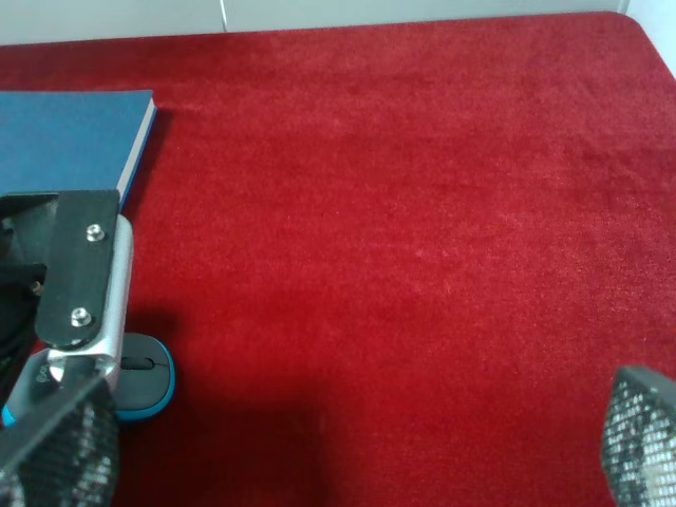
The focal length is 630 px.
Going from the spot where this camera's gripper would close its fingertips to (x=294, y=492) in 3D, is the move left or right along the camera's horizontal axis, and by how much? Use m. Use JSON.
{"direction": "left", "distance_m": 0.027}

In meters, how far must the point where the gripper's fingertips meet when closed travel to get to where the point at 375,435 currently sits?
0.254

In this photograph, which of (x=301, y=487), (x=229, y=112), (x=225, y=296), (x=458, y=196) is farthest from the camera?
(x=229, y=112)

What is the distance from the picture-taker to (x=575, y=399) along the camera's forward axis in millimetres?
369

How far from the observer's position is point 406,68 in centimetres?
58.6

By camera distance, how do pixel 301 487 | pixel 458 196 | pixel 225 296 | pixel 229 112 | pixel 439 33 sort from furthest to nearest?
pixel 439 33 → pixel 229 112 → pixel 458 196 → pixel 225 296 → pixel 301 487

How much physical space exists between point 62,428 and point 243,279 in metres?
0.342

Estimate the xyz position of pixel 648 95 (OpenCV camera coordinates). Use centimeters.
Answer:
(26.1, -13.5, 53.8)

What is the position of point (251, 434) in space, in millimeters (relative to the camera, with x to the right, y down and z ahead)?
(-48, 102, 369)

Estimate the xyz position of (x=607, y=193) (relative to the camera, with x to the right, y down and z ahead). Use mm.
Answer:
(199, -46, 469)

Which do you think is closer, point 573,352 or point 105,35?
point 573,352

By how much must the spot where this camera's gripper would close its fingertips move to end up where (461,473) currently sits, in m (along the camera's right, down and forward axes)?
(0.063, 0.086, 0.227)

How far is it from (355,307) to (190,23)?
1.247ft

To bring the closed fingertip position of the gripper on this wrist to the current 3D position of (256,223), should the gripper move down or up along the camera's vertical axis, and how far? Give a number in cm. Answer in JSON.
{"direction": "up", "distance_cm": 5.6}

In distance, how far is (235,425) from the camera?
0.373 m

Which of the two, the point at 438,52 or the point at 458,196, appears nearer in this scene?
the point at 458,196

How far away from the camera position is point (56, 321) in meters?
0.246

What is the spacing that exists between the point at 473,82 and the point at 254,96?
7.71 inches

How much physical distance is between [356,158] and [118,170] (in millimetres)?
183

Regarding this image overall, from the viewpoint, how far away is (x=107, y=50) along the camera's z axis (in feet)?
2.095

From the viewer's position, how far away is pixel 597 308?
1.334ft

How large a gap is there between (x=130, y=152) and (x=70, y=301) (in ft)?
0.889

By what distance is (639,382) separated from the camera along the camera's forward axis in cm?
10.9

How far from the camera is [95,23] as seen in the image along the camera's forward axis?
2.105 feet

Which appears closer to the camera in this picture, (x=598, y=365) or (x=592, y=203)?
(x=598, y=365)

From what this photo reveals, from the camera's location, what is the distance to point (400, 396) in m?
0.377

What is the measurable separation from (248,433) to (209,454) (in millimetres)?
24
